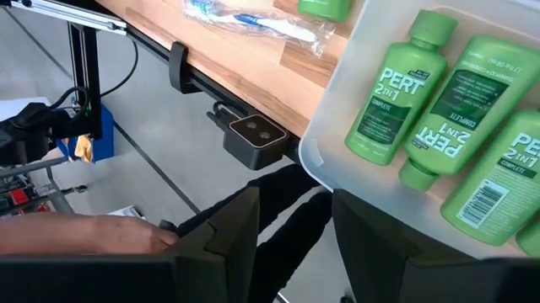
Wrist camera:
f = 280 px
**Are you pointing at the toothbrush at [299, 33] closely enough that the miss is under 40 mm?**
Nope

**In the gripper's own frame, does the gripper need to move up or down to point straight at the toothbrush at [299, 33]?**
In the gripper's own frame, the vertical direction toward the toothbrush at [299, 33] is up.

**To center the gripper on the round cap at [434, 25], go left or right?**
Right!

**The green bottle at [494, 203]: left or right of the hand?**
For the green bottle at [494, 203], it's right.

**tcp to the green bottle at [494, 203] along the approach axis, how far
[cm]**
4.2 cm from the fingertips.

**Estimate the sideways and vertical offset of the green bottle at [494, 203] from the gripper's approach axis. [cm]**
It's 11.9 cm to the right and 2.7 cm down.

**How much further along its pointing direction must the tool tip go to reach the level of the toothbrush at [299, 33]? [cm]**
15.3 cm along the approach axis.

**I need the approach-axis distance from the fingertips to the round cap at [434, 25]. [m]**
I'd say 0.077 m.

